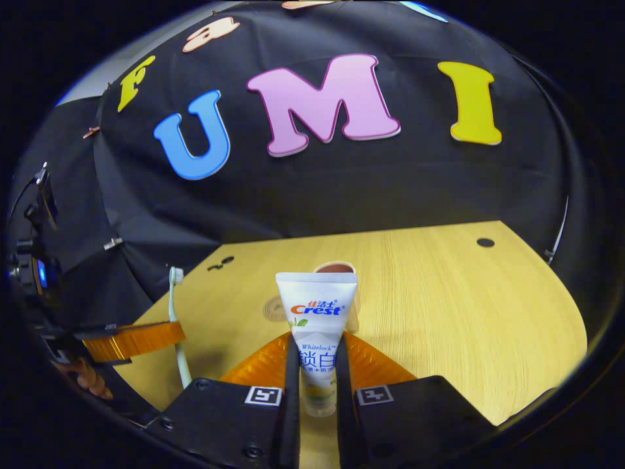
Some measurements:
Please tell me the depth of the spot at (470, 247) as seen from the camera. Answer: 427 mm
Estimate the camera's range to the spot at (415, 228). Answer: 608 mm
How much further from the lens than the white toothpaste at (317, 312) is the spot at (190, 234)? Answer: 718 mm
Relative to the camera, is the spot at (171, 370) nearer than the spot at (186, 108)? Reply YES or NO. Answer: YES
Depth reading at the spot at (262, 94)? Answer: 434 mm
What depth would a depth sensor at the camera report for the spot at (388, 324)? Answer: 307 mm
